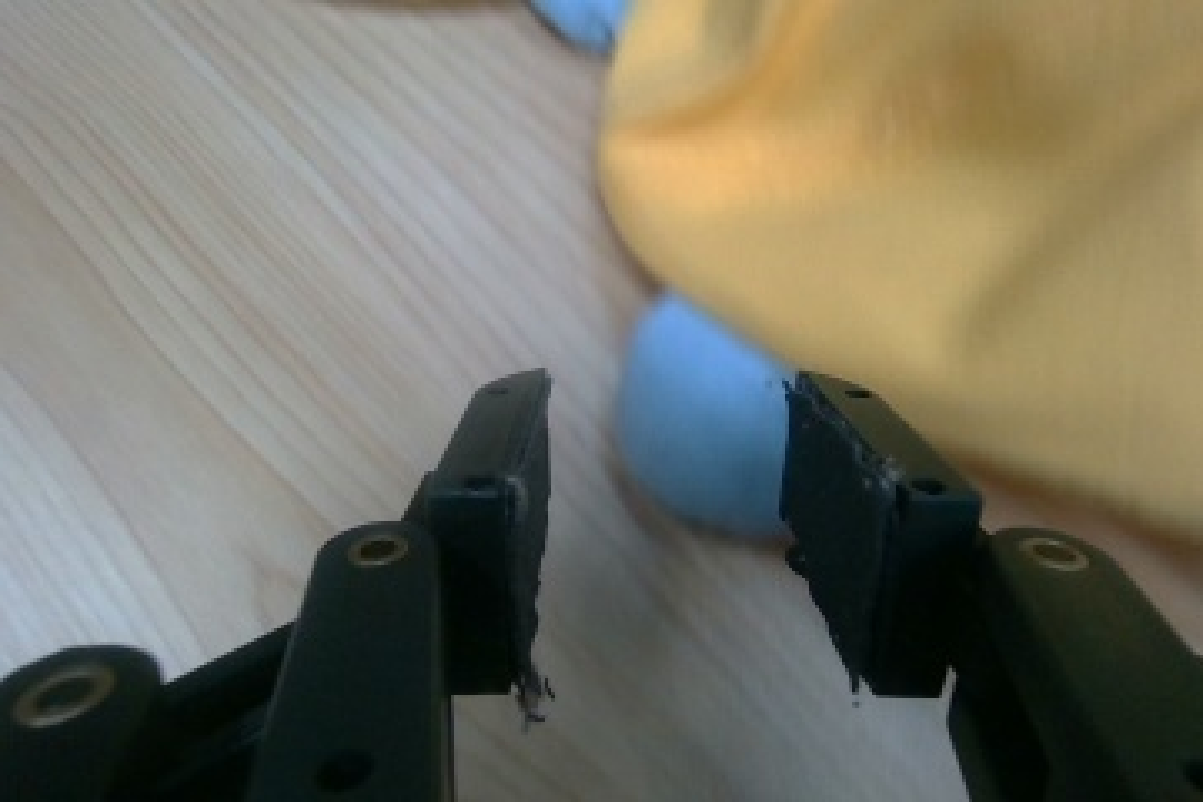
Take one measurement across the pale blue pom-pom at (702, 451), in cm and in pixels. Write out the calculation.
True size ~ 3.8 cm
Edge pixels: (699, 523), (708, 320)
Size in the image = sqrt((708 - 699)**2 + (523 - 320)**2) = 203 px
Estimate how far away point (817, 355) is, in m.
0.140
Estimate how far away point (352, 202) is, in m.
0.151
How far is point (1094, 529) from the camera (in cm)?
13.6
